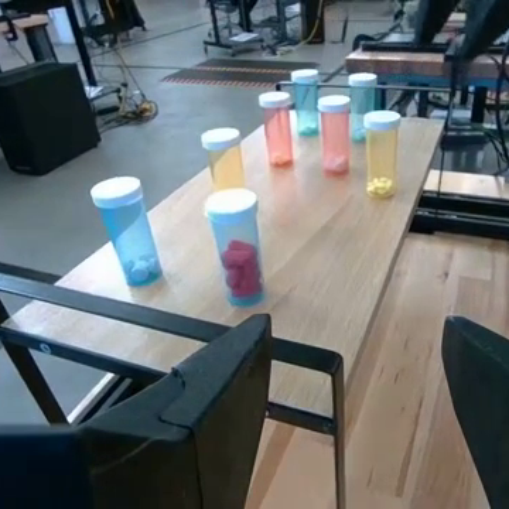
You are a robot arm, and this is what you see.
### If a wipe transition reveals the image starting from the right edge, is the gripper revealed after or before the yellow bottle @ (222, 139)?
before

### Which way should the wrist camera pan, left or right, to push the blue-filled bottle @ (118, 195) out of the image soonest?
right

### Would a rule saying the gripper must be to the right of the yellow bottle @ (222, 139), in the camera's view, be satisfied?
yes

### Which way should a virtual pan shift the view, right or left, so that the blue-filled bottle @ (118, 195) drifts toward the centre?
left

